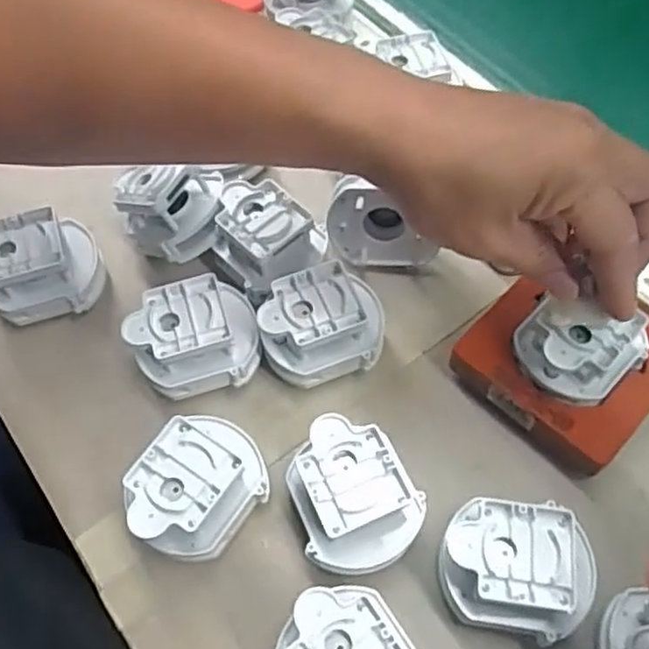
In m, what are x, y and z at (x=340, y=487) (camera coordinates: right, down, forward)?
(0.008, 0.078, 0.328)

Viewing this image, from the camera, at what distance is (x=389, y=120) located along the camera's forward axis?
270 mm

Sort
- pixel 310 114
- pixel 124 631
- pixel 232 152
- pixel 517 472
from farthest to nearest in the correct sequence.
pixel 517 472 → pixel 124 631 → pixel 232 152 → pixel 310 114

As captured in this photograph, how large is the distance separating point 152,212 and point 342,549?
0.723ft

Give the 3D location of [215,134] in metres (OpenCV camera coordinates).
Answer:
(-0.048, -0.083, 0.301)

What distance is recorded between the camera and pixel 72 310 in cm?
42.0

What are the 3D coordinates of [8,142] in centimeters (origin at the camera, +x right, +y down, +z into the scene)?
(-14.5, -8.3, 31.4)

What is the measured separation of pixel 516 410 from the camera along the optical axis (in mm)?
372

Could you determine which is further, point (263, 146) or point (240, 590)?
point (240, 590)

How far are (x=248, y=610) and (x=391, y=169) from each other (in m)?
0.230

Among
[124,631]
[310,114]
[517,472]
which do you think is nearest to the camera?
[310,114]

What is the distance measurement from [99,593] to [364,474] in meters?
0.151

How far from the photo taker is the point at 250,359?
0.391 m

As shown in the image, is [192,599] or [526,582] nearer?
[526,582]

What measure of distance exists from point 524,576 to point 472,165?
18.1cm

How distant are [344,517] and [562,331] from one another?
14.6 centimetres

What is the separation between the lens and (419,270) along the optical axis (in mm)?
439

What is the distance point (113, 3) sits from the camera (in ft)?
0.910

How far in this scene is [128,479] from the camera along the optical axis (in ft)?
1.086

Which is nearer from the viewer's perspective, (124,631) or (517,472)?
(124,631)

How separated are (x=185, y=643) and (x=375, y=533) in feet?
0.360

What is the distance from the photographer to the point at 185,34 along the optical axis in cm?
27.8

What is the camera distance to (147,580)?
35.6 centimetres
